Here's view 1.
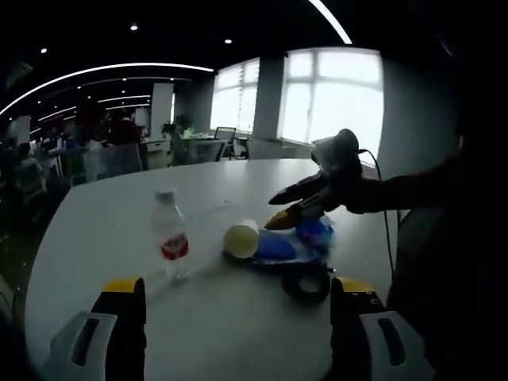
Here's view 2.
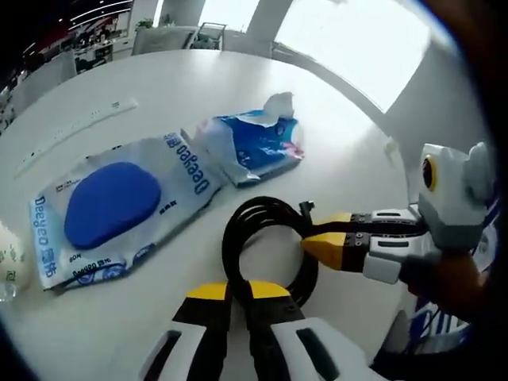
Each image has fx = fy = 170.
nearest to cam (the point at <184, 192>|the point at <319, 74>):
the point at <184, 192>
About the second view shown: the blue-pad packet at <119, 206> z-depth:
0.127 metres
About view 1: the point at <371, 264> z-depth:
0.322 metres
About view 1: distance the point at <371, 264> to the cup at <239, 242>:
0.344 metres
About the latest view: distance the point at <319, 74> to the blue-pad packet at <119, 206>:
2.077 metres
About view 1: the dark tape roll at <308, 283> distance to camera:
0.291 metres
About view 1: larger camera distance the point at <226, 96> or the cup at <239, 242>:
the point at <226, 96>
